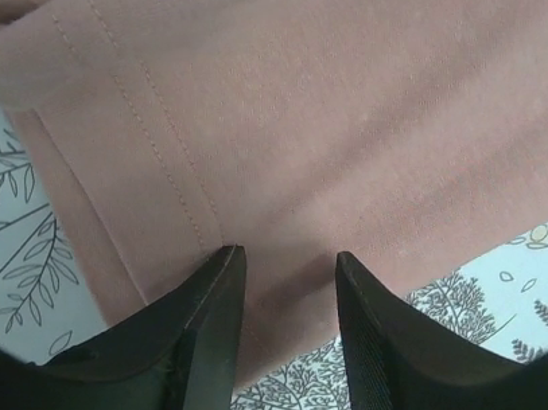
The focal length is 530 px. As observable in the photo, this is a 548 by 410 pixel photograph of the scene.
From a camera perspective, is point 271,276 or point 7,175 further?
point 271,276

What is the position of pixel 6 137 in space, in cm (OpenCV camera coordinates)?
(-6.3, -1.6, 12.5)

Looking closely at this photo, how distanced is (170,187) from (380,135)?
0.060 m

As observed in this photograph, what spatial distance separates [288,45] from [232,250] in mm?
55

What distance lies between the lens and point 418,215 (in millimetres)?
160

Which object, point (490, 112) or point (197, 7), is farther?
point (490, 112)

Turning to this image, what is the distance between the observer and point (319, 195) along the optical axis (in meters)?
0.150

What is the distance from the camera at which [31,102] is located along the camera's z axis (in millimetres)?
120

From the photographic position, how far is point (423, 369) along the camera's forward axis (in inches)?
2.64

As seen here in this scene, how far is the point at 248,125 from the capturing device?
0.451 ft

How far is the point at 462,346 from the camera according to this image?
8.1 centimetres

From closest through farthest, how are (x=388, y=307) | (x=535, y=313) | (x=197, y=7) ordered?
(x=388, y=307) → (x=197, y=7) → (x=535, y=313)

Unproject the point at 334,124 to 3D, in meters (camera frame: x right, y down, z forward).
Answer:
(0.017, -0.022, 0.144)

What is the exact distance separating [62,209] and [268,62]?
0.208ft

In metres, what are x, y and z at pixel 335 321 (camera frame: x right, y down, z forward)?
(0.020, 0.037, 0.168)

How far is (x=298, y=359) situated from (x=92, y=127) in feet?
0.323

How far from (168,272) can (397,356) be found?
3.31 inches

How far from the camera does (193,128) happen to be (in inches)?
5.27

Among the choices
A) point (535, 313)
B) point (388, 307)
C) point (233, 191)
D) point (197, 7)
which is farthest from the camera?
point (535, 313)

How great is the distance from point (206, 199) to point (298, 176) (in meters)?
0.026

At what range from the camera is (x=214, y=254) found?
0.454 ft

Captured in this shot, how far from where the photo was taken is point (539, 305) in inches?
7.73

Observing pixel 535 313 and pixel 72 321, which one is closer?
pixel 72 321
